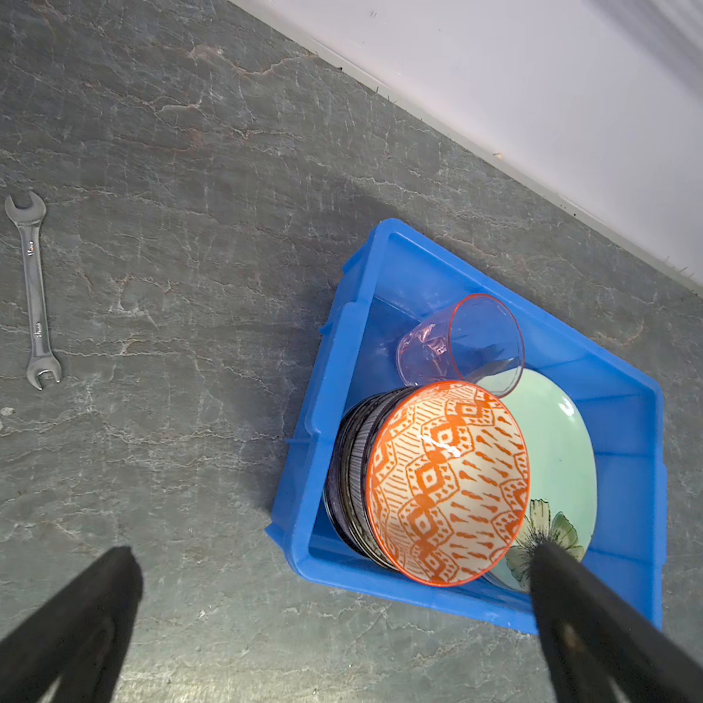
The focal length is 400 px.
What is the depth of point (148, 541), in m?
0.288
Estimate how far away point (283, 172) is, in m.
0.390
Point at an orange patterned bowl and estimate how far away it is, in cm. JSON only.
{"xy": [443, 481], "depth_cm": 29.6}
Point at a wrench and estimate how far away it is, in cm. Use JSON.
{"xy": [35, 286], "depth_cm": 28.7}
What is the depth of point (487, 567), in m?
0.251
